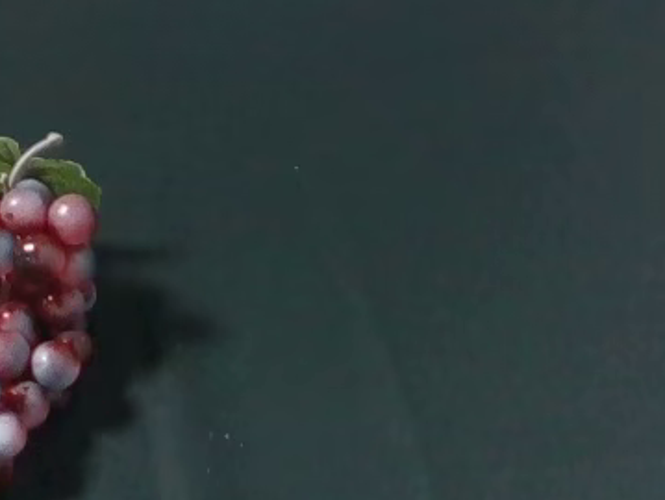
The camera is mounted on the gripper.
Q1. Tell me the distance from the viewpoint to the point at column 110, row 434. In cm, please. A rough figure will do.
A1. 43 centimetres.

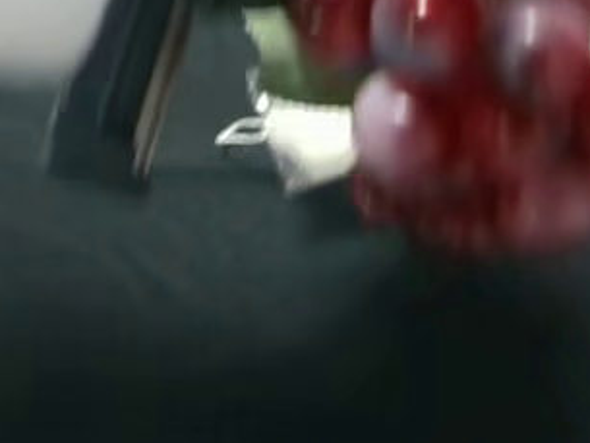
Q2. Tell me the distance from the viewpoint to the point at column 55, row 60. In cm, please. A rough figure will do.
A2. 16 centimetres.

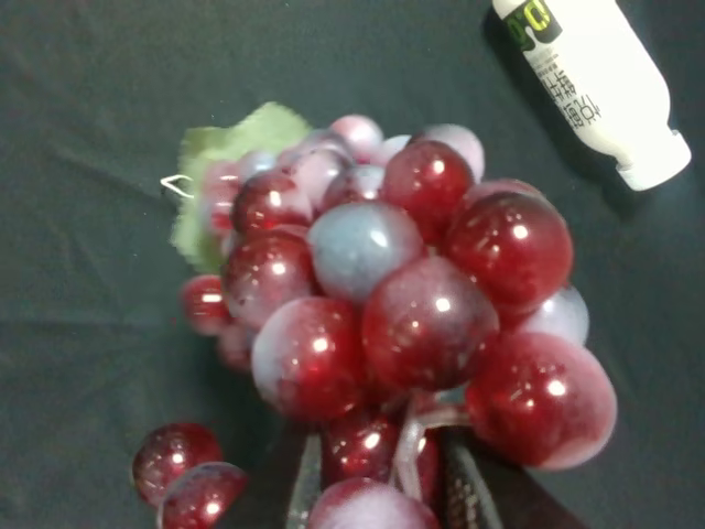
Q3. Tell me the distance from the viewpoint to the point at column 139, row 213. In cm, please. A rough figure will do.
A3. 38 centimetres.

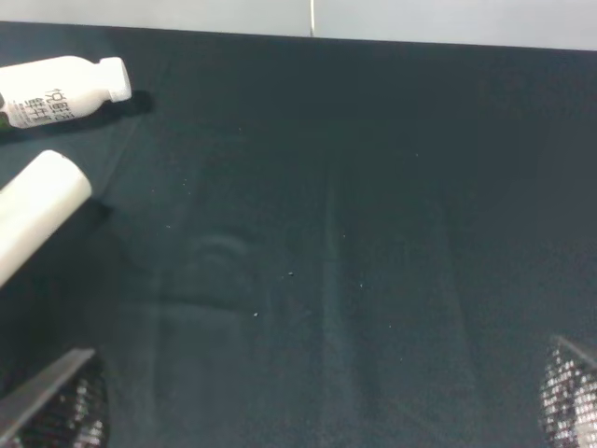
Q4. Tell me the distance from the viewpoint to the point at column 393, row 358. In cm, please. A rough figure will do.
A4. 39 centimetres.

